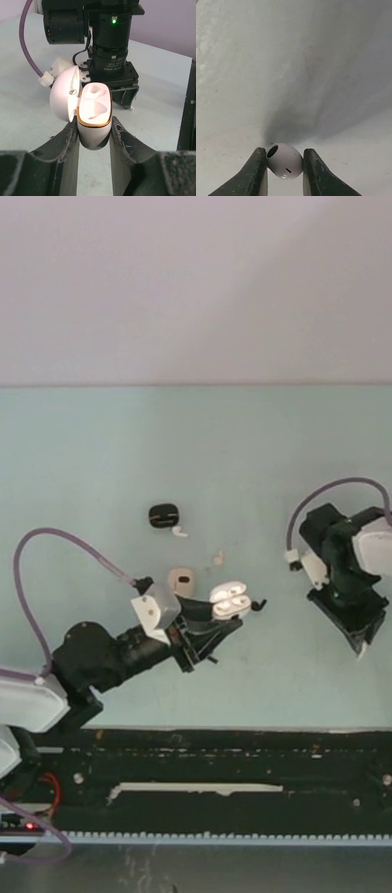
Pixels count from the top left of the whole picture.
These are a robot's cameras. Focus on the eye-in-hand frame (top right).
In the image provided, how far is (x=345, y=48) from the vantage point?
4.14 inches

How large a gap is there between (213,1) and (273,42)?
0.023m

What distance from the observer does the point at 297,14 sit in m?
0.094

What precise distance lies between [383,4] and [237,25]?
44 mm

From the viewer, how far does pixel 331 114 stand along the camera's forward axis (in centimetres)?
13.5

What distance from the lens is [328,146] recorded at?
0.519 ft

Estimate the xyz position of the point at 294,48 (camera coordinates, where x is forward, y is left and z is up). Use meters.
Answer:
(0.104, 0.000, 0.016)

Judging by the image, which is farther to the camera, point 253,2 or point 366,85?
point 366,85

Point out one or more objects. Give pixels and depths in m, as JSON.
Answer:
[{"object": "small white earbud", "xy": [284, 161], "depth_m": 0.143}]

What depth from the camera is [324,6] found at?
0.302 feet

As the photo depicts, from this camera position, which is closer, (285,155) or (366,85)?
(366,85)

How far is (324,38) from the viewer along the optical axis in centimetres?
10.1

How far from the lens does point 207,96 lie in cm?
12.2

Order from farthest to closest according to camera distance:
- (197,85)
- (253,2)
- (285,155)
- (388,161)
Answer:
(388,161)
(285,155)
(197,85)
(253,2)

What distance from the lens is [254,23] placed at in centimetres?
9.5

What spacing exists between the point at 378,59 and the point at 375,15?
19 millimetres

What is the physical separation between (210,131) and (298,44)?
2.58 inches

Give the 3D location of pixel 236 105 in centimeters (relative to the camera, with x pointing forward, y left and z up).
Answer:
(12.7, 2.4, -0.3)
